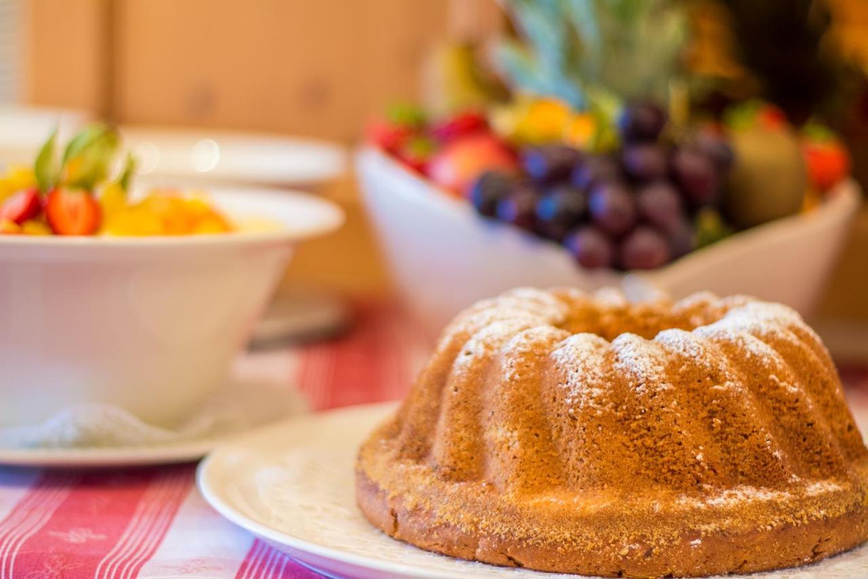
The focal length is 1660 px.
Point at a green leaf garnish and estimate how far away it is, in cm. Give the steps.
Location: (47, 164)
Opposite edges: (43, 192), (55, 129)
Size in the image = sqrt((55 - 43)**2 + (192 - 129)**2) = 64 px
True size ~ 3.4 cm
Distance = focal length * true size / size in the image = 1660 * 3.4 / 64 = 88.2 cm
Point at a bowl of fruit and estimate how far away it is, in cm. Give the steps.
Location: (607, 207)
Opposite edges: (367, 203), (857, 203)
Size in the image = 857 - 367 = 490 px
True size ~ 31.1 cm
Distance = focal length * true size / size in the image = 1660 * 31.1 / 490 = 105.4 cm
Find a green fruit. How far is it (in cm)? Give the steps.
Location: (765, 176)
Opposite edges: (750, 226), (778, 129)
Size in the image = sqrt((778 - 750)**2 + (226 - 129)**2) = 101 px
True size ~ 6.6 cm
Distance = focal length * true size / size in the image = 1660 * 6.6 / 101 = 108.5 cm
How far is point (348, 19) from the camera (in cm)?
151.9
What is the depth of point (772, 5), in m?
1.390
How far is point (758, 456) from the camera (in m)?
0.744
